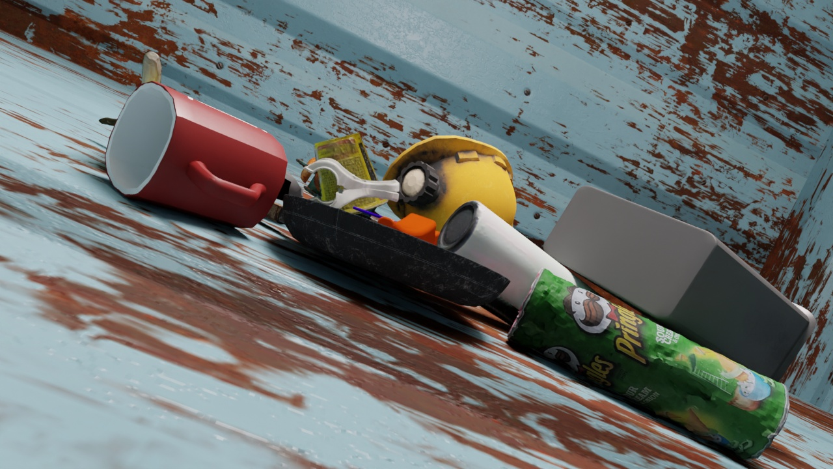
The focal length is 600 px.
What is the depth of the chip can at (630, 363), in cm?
51.7
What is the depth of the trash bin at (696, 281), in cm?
64.9
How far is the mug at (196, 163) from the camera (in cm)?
43.7
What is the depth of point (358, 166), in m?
0.806
